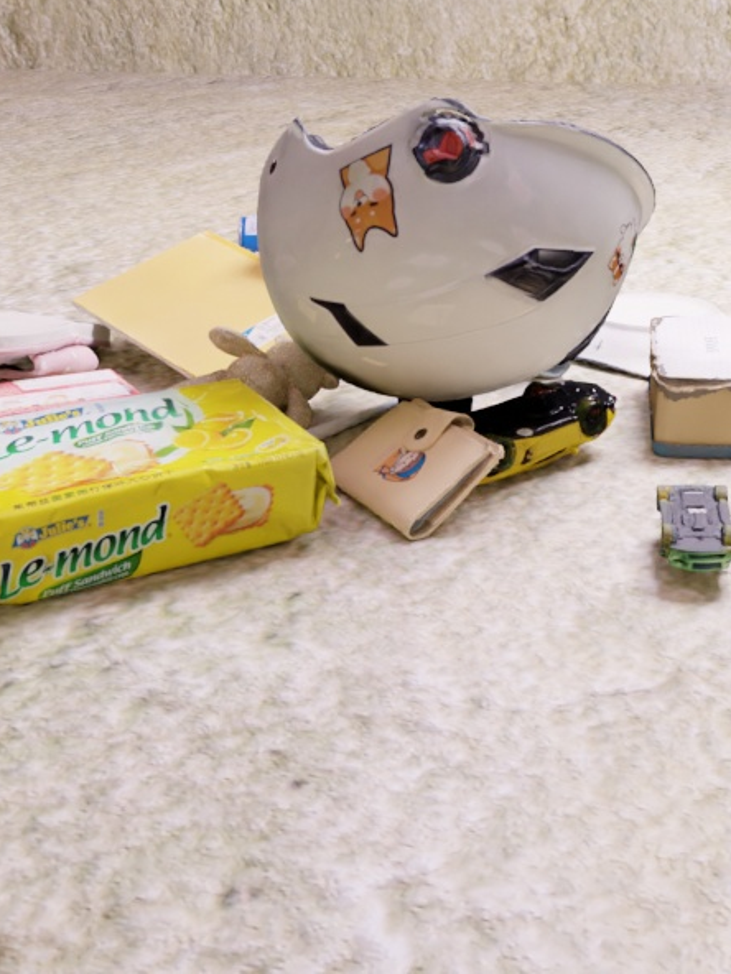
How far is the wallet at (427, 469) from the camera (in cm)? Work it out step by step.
Edges: (467, 416), (375, 514)
True size ≈ 8.6 cm
Apparent size = sqrt((467 - 375)^2 + (514 - 416)^2) = 134 px
Focal length ≈ 1510 px
Distance from the camera = focal length * true size / apparent size = 1510 * 8.6 / 134 = 96.9 cm
